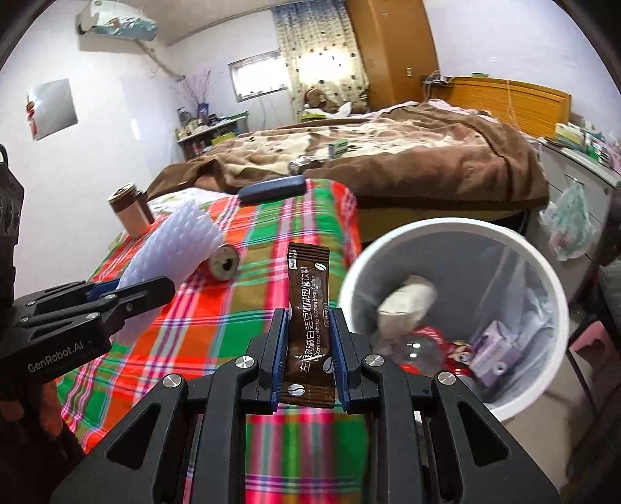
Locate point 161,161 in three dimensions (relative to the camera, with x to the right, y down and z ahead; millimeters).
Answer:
(-1347, -906, 1829)

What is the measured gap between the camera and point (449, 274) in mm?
272

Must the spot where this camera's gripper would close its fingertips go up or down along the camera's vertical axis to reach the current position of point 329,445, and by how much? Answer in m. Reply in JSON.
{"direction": "down", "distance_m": 0.093}

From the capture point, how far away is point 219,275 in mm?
286

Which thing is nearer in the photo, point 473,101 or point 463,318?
point 463,318

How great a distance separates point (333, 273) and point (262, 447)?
19.5 cm

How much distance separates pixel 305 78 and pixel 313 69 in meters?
0.144

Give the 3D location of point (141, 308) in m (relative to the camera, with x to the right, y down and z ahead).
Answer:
(-0.096, 0.030, 0.116)

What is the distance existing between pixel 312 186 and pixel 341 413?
0.426 meters

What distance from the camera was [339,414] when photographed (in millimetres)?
146

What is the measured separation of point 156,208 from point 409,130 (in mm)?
1259

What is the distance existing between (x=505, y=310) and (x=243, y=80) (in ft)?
9.912

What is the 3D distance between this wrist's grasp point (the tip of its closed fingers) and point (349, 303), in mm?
96

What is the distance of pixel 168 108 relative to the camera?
6.203 feet

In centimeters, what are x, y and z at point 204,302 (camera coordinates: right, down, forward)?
(-12.3, 5.5, 27.4)

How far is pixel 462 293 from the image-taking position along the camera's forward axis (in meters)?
0.265

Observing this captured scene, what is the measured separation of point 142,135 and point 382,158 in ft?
6.621

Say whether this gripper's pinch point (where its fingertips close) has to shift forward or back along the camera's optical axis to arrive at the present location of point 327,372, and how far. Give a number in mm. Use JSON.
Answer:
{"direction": "back", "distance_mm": 29}

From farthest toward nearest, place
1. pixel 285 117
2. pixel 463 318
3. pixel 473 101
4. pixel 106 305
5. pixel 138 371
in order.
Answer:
pixel 285 117, pixel 473 101, pixel 463 318, pixel 138 371, pixel 106 305

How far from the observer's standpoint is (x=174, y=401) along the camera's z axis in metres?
0.054

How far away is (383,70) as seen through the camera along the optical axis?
1.575m

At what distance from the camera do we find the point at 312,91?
2177 millimetres

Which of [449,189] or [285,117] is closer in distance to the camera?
[449,189]

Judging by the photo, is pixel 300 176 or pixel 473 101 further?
pixel 473 101

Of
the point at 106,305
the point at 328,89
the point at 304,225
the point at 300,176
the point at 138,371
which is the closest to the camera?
the point at 106,305

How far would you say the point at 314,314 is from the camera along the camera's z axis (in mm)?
117

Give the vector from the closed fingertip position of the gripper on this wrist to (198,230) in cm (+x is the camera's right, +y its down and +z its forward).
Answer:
(-7.2, -5.4, 1.9)
